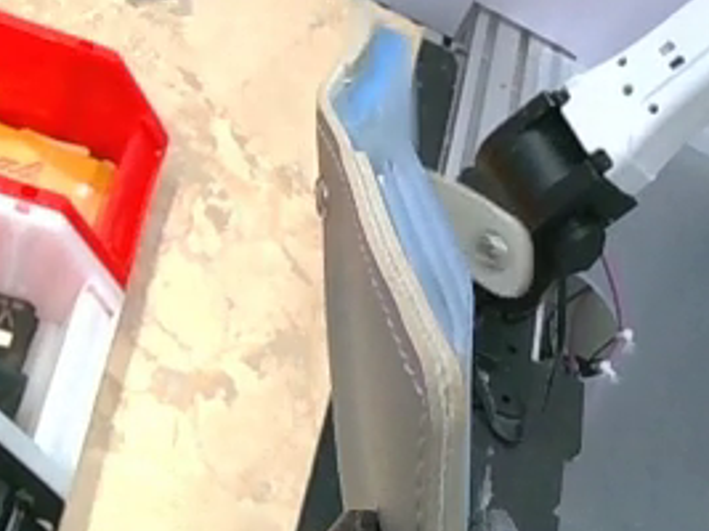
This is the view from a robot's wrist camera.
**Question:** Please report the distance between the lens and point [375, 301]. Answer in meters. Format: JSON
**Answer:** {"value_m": 0.132}

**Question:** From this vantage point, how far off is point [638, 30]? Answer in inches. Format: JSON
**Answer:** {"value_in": 34.3}

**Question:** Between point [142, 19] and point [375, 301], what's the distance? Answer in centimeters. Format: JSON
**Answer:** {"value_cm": 64.3}

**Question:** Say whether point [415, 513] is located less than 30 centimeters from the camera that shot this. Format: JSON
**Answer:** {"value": true}

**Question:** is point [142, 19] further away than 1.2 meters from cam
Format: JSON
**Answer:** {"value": false}

